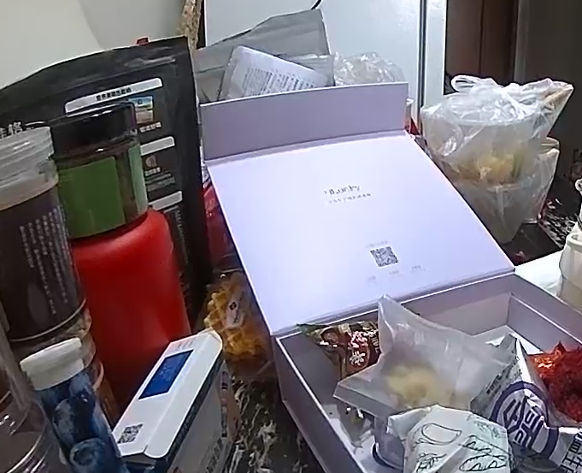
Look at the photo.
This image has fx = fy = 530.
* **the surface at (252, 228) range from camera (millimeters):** 447
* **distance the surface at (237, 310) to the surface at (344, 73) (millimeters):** 518
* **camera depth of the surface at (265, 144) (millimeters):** 530
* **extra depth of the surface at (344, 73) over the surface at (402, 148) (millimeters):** 281
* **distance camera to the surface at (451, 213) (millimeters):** 474
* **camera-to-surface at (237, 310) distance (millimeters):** 438
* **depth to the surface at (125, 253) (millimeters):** 327
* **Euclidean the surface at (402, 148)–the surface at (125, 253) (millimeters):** 325
